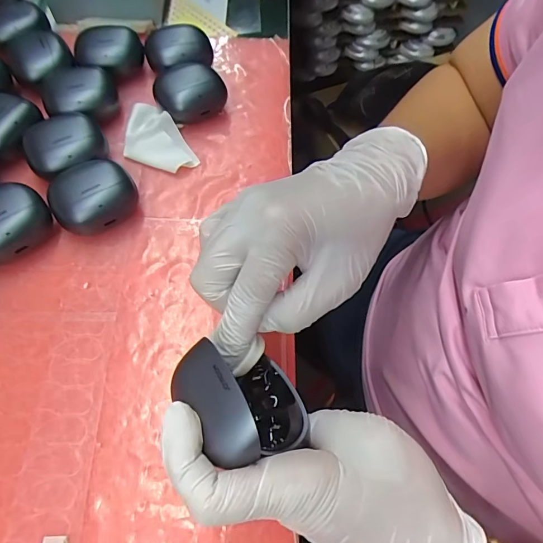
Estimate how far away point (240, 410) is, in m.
0.17
